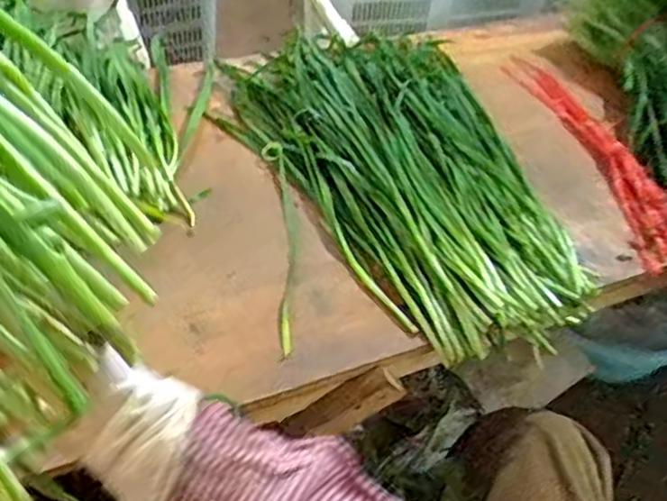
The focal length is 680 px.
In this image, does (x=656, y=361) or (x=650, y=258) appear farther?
(x=656, y=361)

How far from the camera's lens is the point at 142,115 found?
2.156 ft

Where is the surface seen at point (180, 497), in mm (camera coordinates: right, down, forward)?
(-76, 123, 338)

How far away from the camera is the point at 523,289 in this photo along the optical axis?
0.499 m

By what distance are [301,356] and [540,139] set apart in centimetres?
39.9

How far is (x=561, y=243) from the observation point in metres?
0.551

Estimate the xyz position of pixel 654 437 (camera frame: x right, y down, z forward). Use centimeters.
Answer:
(44.9, 26.1, 95.1)

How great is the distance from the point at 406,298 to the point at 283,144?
0.215 metres

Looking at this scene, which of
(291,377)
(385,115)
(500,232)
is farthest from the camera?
(385,115)

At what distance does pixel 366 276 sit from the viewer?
0.553 meters

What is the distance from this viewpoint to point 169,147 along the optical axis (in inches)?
25.50

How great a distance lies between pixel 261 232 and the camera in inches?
23.28

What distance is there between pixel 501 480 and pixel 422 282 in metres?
0.172

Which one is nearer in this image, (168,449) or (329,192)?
(168,449)

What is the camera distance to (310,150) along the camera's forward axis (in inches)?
25.41

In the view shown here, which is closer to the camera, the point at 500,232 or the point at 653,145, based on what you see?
the point at 500,232

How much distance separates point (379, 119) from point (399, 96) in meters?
0.049

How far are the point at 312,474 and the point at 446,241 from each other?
252 mm

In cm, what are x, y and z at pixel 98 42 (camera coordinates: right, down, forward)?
(-23.0, -20.4, 66.6)

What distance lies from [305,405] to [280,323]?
0.070 m

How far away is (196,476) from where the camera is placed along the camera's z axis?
33.7 centimetres

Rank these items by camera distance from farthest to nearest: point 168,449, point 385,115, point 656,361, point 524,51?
point 656,361 > point 524,51 > point 385,115 > point 168,449

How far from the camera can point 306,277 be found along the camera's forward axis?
560 mm
